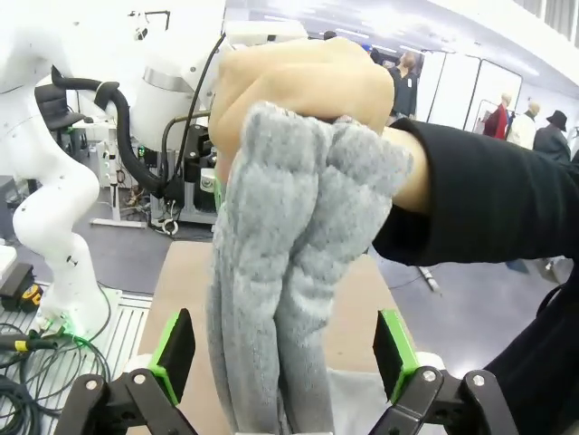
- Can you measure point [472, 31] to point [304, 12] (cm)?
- approx 293 cm
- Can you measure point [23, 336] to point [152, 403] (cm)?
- approx 79 cm
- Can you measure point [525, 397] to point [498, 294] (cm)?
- approx 238 cm
